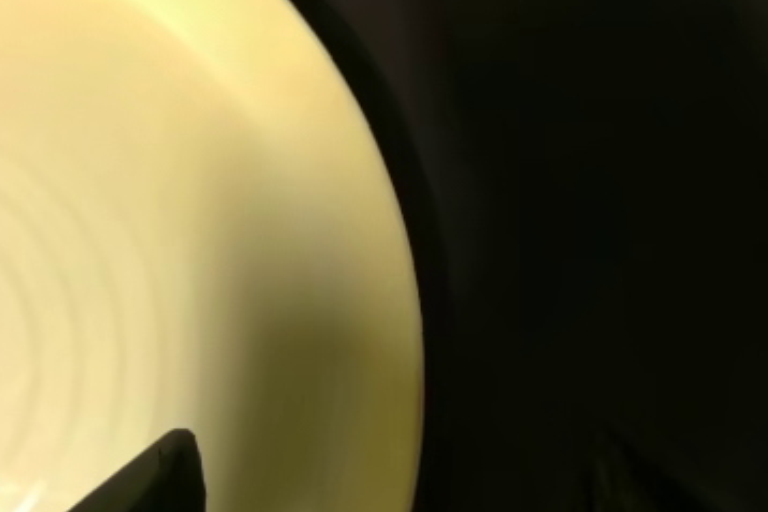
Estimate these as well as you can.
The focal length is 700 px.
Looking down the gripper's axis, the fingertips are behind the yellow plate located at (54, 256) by 3.7 cm.
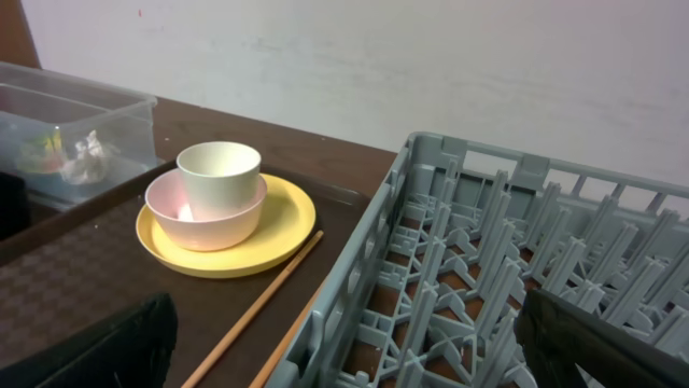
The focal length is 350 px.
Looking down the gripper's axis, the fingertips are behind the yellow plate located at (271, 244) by 23.8 cm.
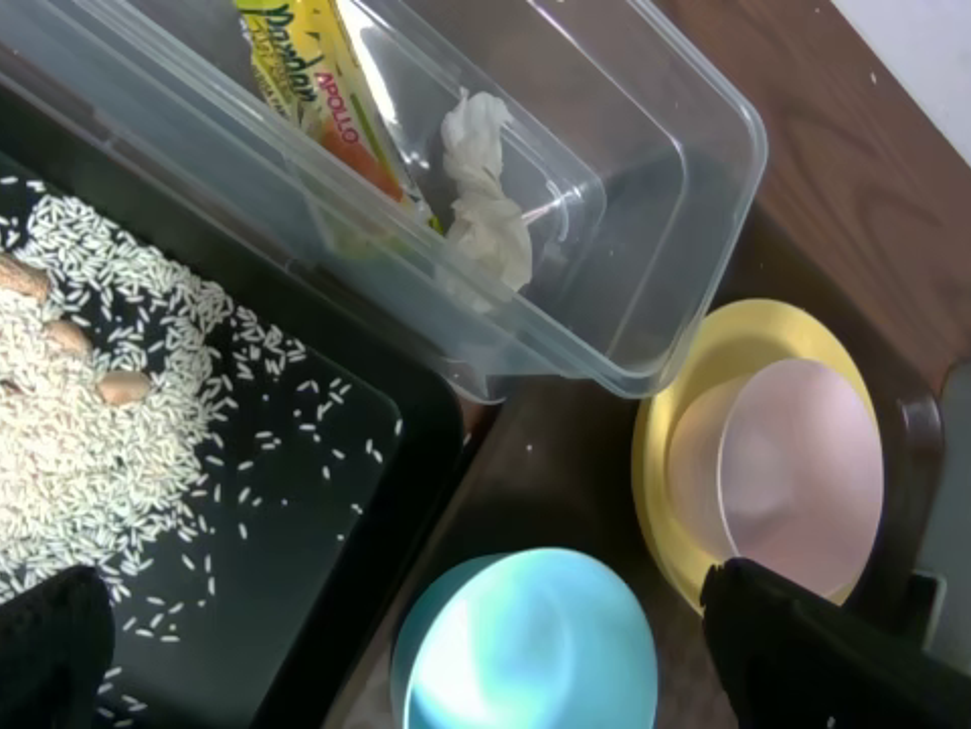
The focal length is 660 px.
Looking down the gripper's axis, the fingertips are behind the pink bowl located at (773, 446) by 22.1 cm.
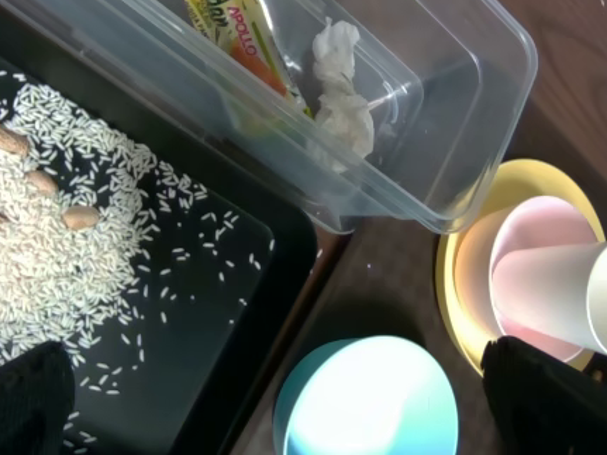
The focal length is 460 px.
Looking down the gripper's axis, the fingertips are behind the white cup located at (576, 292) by 15.8 cm.
